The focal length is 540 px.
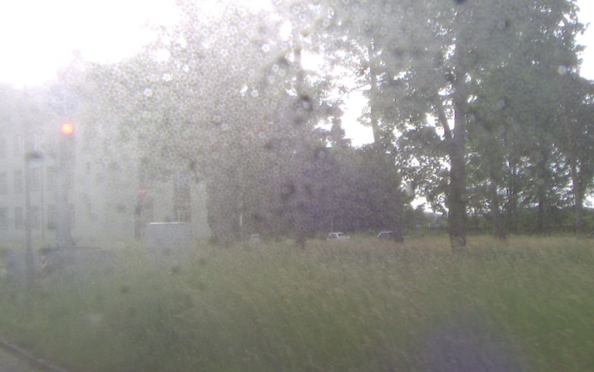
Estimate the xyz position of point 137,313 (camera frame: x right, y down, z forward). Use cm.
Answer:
(-172, 133, 601)

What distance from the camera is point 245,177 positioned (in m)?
29.6

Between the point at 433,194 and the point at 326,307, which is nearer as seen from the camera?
the point at 326,307

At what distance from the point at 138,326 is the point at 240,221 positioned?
2176 cm

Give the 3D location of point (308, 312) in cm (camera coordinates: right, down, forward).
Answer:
(11, 109, 481)

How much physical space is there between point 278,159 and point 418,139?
37.7 feet

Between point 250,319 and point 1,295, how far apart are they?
701 centimetres

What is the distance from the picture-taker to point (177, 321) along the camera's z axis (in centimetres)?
528

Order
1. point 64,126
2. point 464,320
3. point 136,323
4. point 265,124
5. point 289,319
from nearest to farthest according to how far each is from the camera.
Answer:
1. point 464,320
2. point 289,319
3. point 136,323
4. point 265,124
5. point 64,126

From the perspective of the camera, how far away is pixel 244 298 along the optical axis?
476 cm

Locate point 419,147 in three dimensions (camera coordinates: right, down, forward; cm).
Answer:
(469, -143, 2027)

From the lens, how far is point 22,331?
7270mm

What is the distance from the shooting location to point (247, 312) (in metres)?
5.29

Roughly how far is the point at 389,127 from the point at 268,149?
683cm

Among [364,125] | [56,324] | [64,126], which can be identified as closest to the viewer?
[56,324]

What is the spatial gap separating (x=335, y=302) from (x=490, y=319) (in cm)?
143

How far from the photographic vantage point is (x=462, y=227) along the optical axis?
60.2 feet

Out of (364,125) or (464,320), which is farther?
(364,125)

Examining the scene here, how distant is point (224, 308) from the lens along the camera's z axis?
5.53 metres

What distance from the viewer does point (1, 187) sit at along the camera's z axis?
60.6m

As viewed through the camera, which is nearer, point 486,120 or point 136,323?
point 136,323

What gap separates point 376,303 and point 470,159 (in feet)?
58.1

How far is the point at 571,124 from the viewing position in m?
45.6
